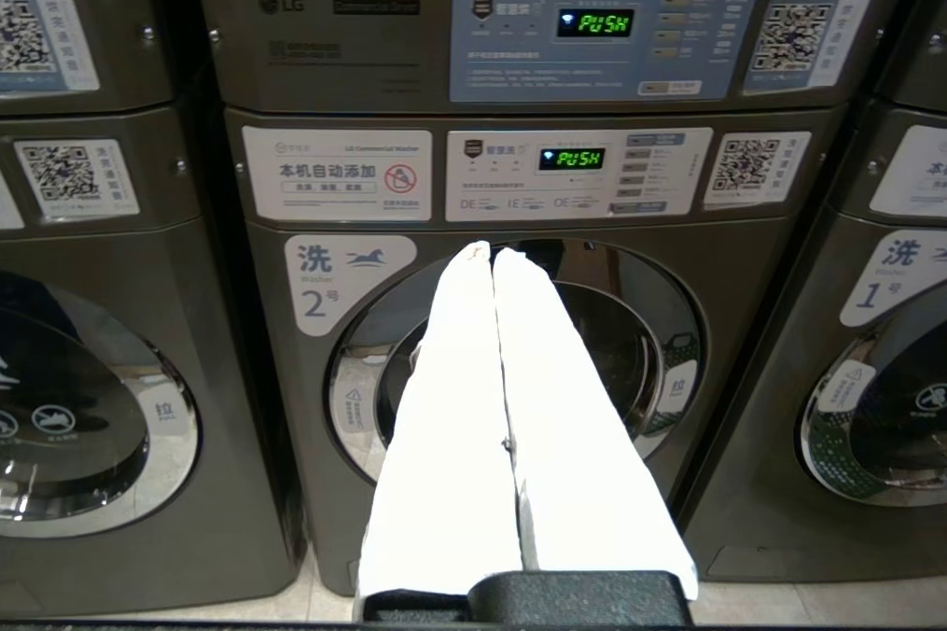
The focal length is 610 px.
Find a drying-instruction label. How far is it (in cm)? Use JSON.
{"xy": [333, 175], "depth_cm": 63.8}
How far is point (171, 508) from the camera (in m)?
0.987
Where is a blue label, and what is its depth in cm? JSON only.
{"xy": [552, 42], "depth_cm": 56.1}
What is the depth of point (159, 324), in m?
0.759
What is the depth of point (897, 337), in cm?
82.5
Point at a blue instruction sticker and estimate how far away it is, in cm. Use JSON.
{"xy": [21, 28], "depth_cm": 53.3}
